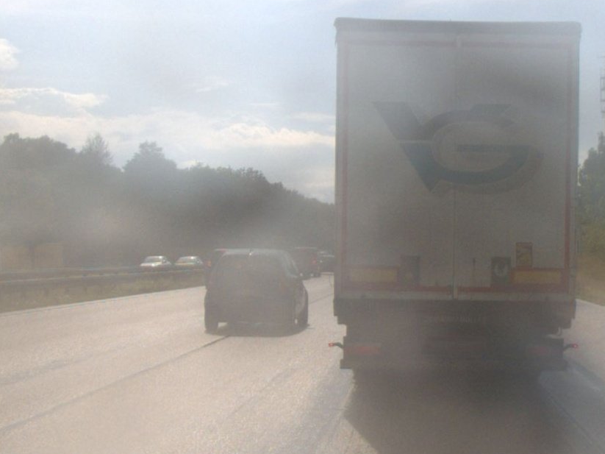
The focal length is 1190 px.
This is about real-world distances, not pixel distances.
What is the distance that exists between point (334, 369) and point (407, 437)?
215cm

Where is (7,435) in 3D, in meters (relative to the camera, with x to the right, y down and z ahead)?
(-2.49, 1.69, 10.42)

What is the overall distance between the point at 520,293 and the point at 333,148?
2385 millimetres

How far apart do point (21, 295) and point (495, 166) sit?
24.9 metres

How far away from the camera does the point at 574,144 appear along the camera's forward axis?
12.0 m

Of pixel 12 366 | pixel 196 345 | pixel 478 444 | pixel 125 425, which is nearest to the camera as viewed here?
pixel 478 444

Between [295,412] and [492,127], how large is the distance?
3427 millimetres

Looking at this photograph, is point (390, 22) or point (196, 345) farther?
point (196, 345)

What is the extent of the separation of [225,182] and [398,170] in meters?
1.77

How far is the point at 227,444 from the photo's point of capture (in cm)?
937

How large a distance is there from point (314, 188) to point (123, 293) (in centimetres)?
3091

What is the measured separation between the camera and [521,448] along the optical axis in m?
9.38

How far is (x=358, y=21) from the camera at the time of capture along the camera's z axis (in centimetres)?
1241

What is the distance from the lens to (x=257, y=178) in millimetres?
12109

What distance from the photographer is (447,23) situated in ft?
40.6

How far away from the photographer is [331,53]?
12187 millimetres

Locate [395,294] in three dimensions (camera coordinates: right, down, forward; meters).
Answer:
(0.96, 0.67, 12.27)

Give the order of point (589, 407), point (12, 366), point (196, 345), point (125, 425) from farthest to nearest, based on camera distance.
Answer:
point (196, 345), point (12, 366), point (589, 407), point (125, 425)

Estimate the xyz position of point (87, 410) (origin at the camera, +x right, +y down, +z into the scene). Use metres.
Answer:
(-2.06, 1.68, 11.74)

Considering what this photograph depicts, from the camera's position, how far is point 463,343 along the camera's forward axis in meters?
12.4

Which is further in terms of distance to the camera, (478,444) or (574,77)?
(574,77)

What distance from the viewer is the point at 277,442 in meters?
9.66
